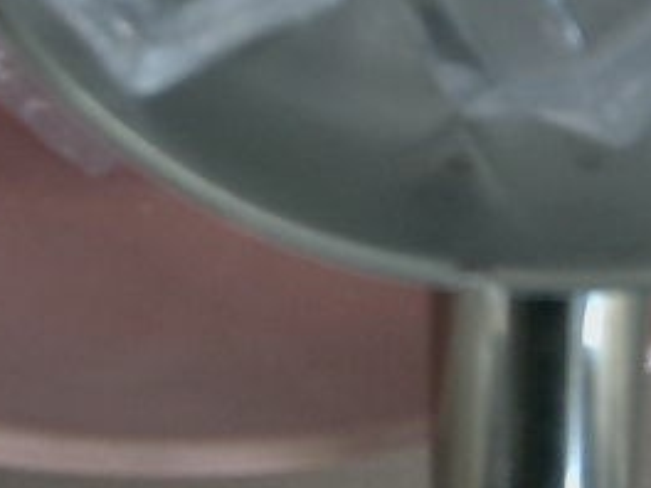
* **3D distance between the surface at (85, 210) and the surface at (583, 390) (cm):** 8.0
* **3D distance between the surface at (139, 324) and the surface at (506, 316) (cm):** 5.5
* **3D distance between the surface at (316, 368) and the surface at (563, 366) (cm):** 3.9
* **the surface at (316, 368) observed depth (cm):** 13.4
* **closer one (the surface at (85, 210), the surface at (506, 316)):** surface at (506, 316)
